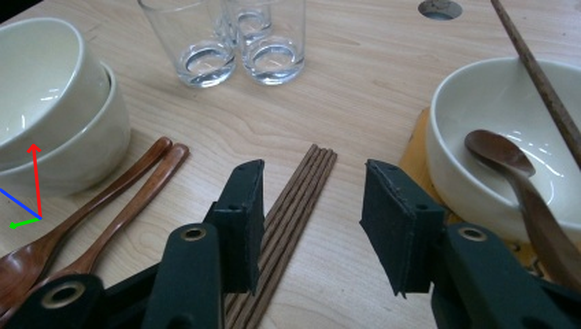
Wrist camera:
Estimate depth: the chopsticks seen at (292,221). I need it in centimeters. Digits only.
21.2
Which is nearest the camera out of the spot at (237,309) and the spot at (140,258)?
spot at (237,309)
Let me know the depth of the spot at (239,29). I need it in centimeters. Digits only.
26.1
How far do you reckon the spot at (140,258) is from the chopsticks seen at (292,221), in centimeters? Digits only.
11.1
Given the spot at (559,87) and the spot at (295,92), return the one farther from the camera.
spot at (295,92)
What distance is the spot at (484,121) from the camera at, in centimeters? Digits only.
21.7
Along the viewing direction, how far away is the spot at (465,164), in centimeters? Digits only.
20.8
